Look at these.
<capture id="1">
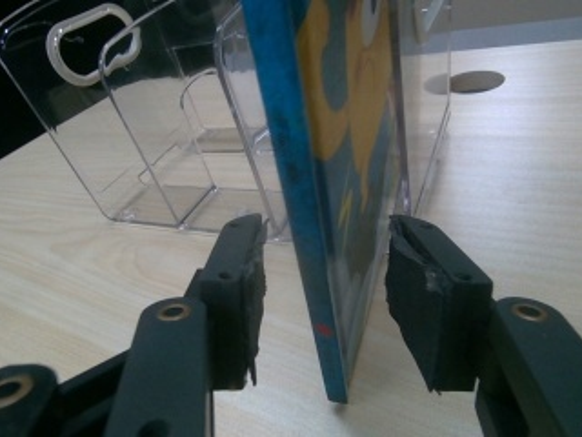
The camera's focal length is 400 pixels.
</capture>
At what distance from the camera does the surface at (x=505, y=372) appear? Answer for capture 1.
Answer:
6.6 cm
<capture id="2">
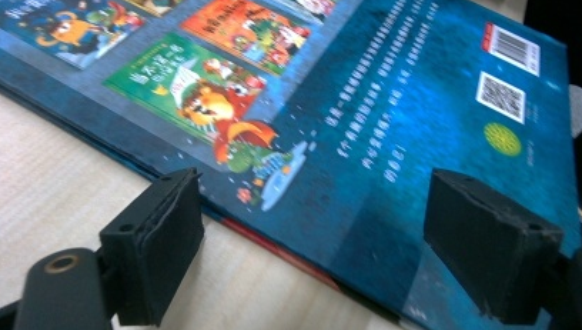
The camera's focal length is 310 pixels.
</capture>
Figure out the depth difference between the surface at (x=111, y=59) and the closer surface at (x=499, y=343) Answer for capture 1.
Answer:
15.7 cm
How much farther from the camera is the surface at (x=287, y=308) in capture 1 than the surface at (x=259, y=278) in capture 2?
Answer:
10.9 cm
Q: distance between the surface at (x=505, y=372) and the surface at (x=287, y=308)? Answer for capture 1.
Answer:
14.3 cm
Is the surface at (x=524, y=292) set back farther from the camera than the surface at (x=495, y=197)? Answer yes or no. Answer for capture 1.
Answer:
no
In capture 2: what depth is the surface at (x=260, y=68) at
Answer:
13.3 cm
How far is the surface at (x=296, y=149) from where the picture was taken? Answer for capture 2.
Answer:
10.6 cm
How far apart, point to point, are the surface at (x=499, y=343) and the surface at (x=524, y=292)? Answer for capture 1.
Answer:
13.1 cm
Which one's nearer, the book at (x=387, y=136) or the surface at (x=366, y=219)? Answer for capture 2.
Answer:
the surface at (x=366, y=219)
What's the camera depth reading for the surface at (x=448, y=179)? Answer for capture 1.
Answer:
25.0 cm
